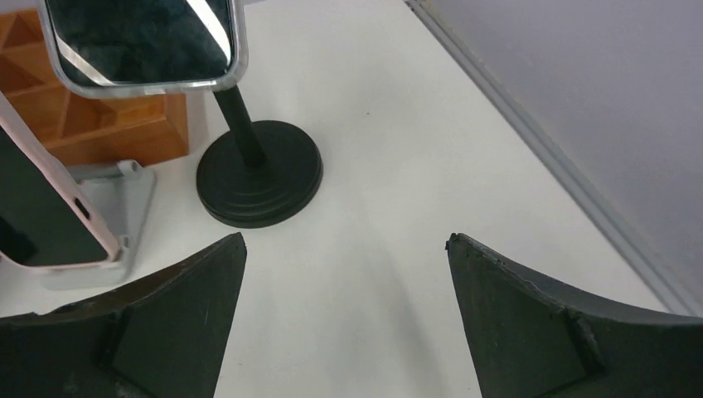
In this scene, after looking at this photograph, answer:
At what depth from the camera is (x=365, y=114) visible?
1.187 feet

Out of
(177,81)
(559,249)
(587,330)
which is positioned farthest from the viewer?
(559,249)

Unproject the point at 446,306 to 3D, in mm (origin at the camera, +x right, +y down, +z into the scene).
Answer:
(68, 74, 250)

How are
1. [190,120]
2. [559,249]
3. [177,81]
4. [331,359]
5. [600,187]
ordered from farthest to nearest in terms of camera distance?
[190,120], [600,187], [559,249], [331,359], [177,81]

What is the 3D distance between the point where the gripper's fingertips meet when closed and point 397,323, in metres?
0.122

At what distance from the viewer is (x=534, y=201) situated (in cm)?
29.3

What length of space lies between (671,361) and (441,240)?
0.230 meters

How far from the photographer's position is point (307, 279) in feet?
0.876

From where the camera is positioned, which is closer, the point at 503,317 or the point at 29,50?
the point at 503,317

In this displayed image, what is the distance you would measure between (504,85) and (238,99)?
27.9 cm

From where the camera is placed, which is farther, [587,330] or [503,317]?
[503,317]

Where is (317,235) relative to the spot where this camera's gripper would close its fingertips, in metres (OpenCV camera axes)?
(-0.024, 0.011, 0.138)

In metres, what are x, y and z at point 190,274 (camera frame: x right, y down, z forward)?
(-0.044, 0.020, 0.098)

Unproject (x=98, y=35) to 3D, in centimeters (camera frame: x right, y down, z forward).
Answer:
(-9.7, -6.4, 13.7)

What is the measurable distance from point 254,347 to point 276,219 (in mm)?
98

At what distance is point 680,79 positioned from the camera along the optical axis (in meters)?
0.238

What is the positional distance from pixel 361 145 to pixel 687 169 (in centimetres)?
24.6

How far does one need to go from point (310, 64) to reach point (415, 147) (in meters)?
0.172

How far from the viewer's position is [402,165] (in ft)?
1.058

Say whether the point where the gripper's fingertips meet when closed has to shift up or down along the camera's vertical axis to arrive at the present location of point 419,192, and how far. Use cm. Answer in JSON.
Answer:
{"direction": "up", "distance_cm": 2.3}

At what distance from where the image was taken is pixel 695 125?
0.238 metres

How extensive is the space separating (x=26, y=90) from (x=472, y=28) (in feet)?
1.564

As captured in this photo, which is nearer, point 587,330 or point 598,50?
point 587,330

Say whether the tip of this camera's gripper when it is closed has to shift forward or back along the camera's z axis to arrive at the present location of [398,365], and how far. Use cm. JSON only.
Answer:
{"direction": "forward", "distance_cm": 8.1}

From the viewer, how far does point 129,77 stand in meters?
0.142

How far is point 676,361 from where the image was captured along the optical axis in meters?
0.050

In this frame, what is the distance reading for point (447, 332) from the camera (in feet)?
0.788
